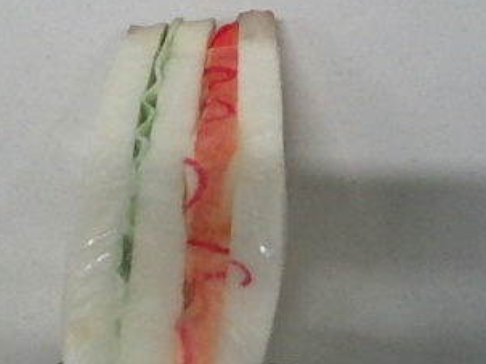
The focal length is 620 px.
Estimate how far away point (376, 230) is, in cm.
20.3
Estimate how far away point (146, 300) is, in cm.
14.1
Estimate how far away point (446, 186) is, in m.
0.199
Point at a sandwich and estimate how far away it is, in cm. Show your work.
Location: (178, 281)
Opposite edges: (67, 286), (278, 296)
Size in the image = sqrt((278 - 67)**2 + (296 - 286)**2) = 211 px
Real size ~ 4.9 cm
Depth = focal length * real size / size in the image = 620 * 4.9 / 211 = 14.4 cm
